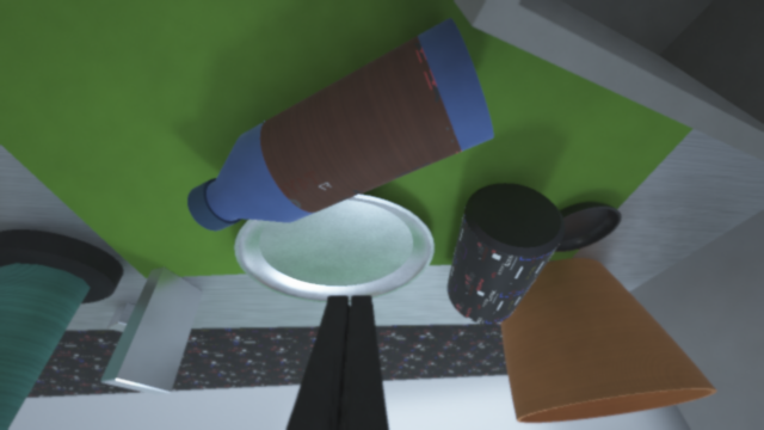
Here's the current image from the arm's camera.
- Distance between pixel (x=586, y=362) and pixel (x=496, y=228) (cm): 16.0cm
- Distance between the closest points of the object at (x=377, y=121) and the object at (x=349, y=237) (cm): 0.9cm
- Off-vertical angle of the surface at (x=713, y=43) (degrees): 0°
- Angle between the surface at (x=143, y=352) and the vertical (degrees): 0°
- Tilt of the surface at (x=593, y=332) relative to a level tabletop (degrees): 81°
